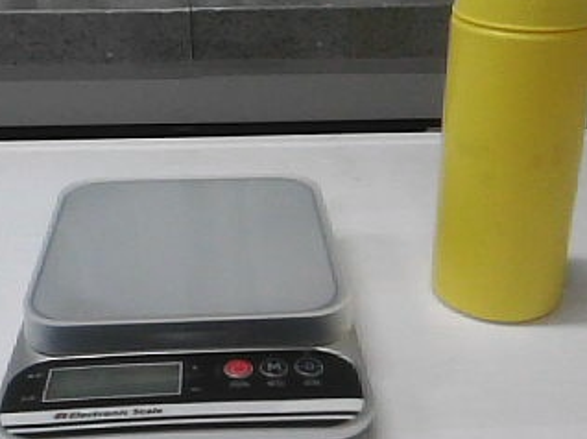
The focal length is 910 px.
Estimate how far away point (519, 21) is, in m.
0.379
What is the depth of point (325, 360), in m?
0.370
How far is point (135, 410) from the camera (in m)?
0.345
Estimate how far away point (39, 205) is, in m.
0.557
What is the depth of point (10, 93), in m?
0.662
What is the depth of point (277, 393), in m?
0.349
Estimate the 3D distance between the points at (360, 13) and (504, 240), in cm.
26.3
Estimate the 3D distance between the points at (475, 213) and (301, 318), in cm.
10.1
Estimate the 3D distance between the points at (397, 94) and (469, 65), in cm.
27.3
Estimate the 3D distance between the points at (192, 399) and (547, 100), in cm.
19.5
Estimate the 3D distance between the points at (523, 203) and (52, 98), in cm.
38.1
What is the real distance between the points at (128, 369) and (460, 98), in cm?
18.9
